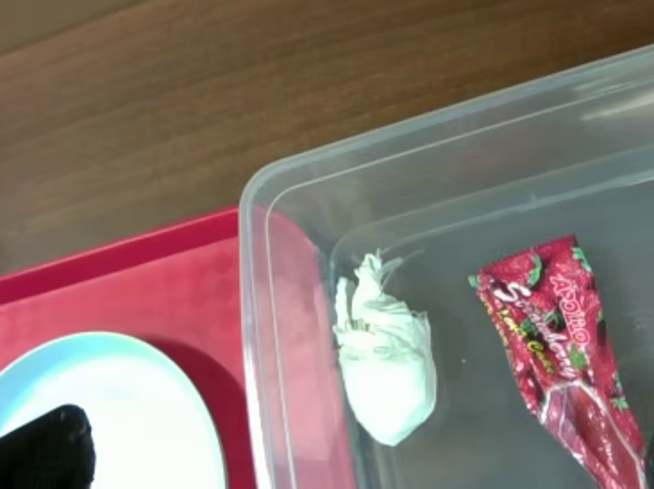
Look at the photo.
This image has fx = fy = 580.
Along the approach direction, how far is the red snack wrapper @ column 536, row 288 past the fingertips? Approx. 17.2 cm.
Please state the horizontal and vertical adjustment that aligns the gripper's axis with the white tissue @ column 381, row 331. Right: 0.4 cm, then down: 8.9 cm.
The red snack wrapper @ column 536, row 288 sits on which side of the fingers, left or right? Right.
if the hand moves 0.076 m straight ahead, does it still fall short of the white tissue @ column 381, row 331 Yes.
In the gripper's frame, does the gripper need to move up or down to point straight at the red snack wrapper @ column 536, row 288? Down.
